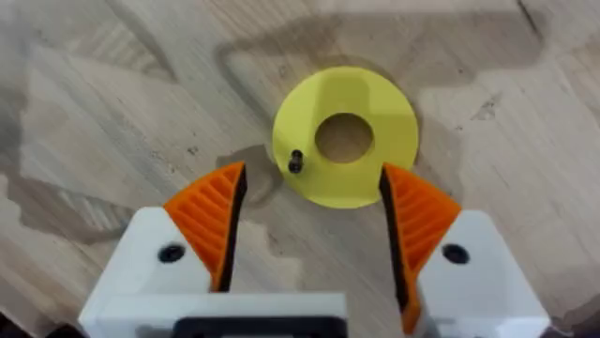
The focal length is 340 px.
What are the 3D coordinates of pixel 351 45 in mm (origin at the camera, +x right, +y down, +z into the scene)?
(29, -74, 213)

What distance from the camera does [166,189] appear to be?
248mm

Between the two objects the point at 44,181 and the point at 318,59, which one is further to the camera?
the point at 44,181

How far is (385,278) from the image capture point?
0.847 ft

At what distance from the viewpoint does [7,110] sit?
0.780 ft

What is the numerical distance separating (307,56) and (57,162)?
0.195 metres

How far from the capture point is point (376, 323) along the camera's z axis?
0.271 metres

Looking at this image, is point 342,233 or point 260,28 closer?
point 260,28

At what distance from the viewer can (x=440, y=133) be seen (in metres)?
0.226

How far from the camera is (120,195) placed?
25.2 centimetres

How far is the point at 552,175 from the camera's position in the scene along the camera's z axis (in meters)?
0.231

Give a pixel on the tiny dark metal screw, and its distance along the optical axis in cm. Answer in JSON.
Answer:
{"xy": [295, 161], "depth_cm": 20.6}

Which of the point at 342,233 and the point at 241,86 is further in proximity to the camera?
the point at 342,233

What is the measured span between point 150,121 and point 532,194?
0.872ft

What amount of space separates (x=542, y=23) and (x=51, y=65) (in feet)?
1.023

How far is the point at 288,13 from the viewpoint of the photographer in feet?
0.689

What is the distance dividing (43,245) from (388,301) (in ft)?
0.898

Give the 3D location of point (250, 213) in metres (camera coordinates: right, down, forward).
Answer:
(-0.038, 0.036, 0.249)
